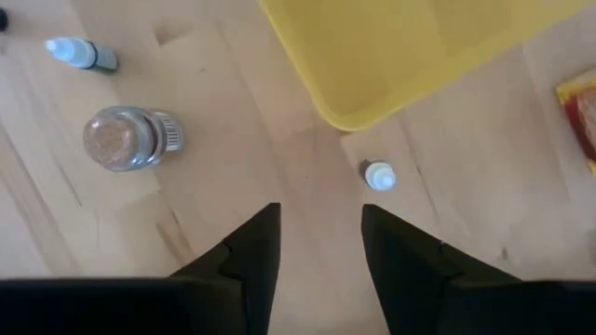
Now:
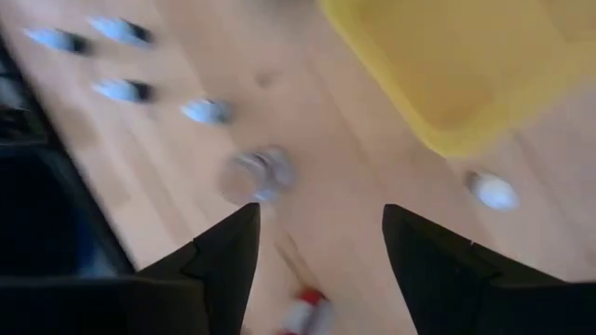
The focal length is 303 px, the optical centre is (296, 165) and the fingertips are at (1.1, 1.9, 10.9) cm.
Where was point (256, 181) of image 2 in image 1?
[136, 142]
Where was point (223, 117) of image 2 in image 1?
[106, 66]
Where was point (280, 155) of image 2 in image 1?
[172, 119]
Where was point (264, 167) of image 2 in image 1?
[150, 128]
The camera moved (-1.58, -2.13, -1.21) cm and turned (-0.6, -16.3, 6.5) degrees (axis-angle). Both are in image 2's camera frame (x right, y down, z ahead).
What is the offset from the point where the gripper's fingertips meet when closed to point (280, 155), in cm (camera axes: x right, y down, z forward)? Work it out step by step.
Match in image 1: (172, 119)
Lens distortion: small
Without the rotation = (172, 119) rotated by (0.6, 16.3, -6.5) degrees = (260, 128)
Shift in y = 128 − 155 = -27 px
Pixels from centre = 128 − 165 = -37 px
Depth = (focal length × move down − pixels from centre × move ahead) ÷ shift = (303 × (-2.13) − (-37) × (-1.21)) ÷ (-27) = (-645.39 − 44.77) ÷ (-27) = -690.16 ÷ (-27) = 25.6 cm
Right of the camera = (x − centre x) × depth ÷ focal length = (280 − 296) × 25.6 ÷ 303 = -1.4 cm
Down from the camera = (y − centre y) × depth ÷ focal length = (155 − 165) × 25.6 ÷ 303 = -0.8 cm
From the fingertips = (right, down, depth) − fingertips = (-1.4, -0.8, 25.6) − (1.1, 1.9, 10.9) = (-2.5, -2.7, 14.7) cm
Between the fingers? no
